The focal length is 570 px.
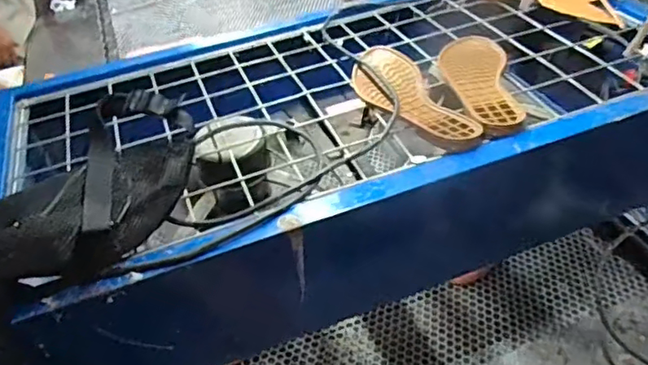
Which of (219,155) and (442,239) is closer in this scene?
(219,155)

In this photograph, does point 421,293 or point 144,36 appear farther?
point 144,36

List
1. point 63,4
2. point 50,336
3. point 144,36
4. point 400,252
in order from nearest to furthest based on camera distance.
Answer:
point 50,336, point 400,252, point 144,36, point 63,4

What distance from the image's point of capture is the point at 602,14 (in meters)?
0.903

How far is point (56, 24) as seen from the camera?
2.426 m

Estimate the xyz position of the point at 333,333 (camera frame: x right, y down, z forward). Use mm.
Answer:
(16, 260, 971)

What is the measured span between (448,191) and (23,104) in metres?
0.730

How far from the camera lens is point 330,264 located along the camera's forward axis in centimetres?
102.3

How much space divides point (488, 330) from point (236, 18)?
67.33 inches

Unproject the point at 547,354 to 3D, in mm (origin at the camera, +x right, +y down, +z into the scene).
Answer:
(355, 272, 897)

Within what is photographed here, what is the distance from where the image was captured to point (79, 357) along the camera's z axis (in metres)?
0.590

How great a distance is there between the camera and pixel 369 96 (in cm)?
76.3

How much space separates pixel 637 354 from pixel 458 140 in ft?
1.602

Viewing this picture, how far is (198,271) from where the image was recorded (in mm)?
670

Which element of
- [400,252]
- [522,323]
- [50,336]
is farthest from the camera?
[400,252]

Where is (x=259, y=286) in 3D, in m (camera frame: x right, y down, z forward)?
(-0.086, 0.138, 0.750)

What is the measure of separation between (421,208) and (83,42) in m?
2.116

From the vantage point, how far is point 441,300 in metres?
1.013

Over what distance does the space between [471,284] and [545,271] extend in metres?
0.131

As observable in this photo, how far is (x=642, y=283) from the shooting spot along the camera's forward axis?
0.961 m

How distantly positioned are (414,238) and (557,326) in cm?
27.9

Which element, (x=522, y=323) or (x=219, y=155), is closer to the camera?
(x=219, y=155)

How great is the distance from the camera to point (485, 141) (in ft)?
2.200
